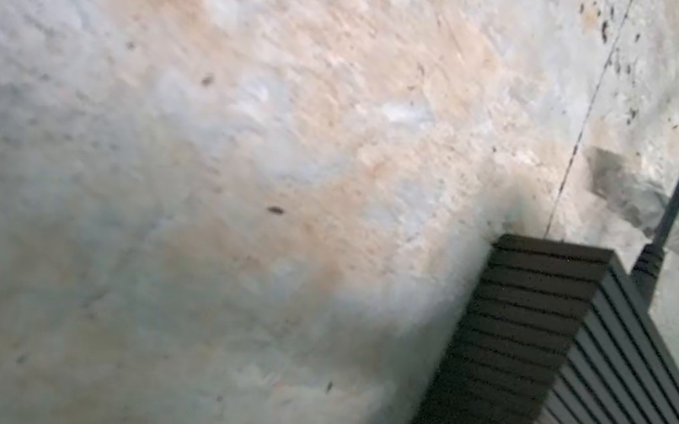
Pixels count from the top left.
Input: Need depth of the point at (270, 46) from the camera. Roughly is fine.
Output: ~4 in
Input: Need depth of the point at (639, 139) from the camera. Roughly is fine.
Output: ~6 in
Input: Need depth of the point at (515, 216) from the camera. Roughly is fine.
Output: ~5 in
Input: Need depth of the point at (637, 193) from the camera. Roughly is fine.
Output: ~6 in
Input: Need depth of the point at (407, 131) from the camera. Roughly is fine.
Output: ~4 in
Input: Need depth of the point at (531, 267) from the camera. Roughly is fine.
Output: ~4 in
